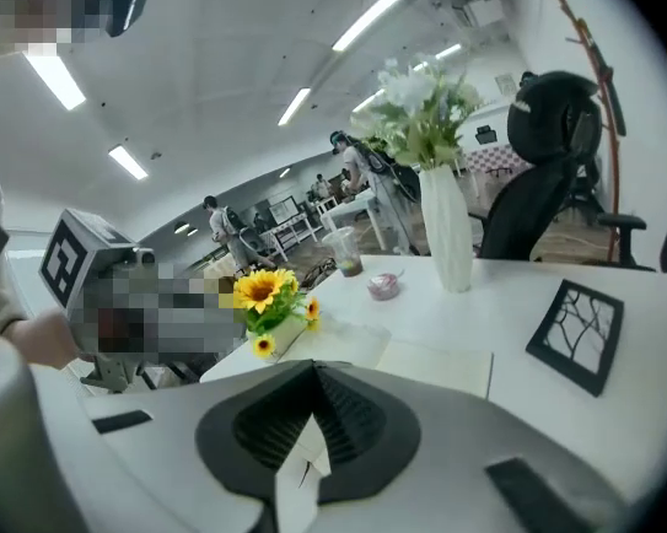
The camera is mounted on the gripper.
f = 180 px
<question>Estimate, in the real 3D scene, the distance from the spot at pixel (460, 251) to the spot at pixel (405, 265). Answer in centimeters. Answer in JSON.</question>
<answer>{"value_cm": 19.3}</answer>
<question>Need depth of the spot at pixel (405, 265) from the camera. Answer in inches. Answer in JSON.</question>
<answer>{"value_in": 17.7}</answer>
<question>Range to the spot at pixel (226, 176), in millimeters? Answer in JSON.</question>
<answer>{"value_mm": 3718}</answer>
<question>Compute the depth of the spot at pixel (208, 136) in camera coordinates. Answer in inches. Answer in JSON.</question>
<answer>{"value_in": 123.2}</answer>
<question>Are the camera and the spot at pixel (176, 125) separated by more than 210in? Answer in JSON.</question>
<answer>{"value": false}</answer>
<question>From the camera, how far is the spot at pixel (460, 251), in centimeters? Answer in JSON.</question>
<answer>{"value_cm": 25.9}</answer>
